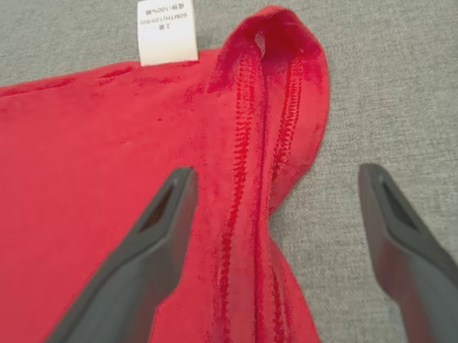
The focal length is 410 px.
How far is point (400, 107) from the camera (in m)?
0.155
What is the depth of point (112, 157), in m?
0.167
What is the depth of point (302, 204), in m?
0.142
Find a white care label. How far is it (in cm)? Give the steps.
Location: (166, 22)
Opposite edges: (138, 31), (194, 25)
Size in the image = √((194 − 138)² + (31 − 25)²) = 56 px
Actual size ≈ 2.6 cm
Depth = focal length × actual size ÷ size in the image = 410 × 2.6 ÷ 56 = 19.0 cm
